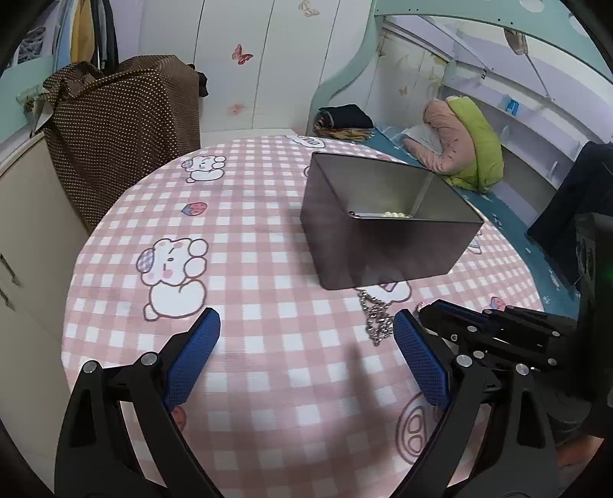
What is the distance between the camera and the point at 421,228?
1. 0.093 m 2. 0.060 m 3. 0.145 m 4. 0.038 m
3
What is the depth value of the point at 289,67?
1. 1.677 m 2. 1.116 m
2
Work out how much farther the point at 243,67 lies from the camera than the point at 357,329 does.
1. 3.911 m 2. 0.871 m 3. 1.846 m
2
Which is closer: the point at 358,178, the point at 167,159?
1. the point at 167,159 2. the point at 358,178
2
What distance separates the point at 417,126 from the point at 167,159?
1. 1.480 m 2. 2.481 m 3. 0.527 m 4. 0.883 m
1
What's the camera's distance to the point at 417,126?
1. 0.766 m 2. 1.315 m
2
Using depth, how far is the point at 358,178 from the point at 289,67?
1. 1.359 m 2. 2.660 m
1
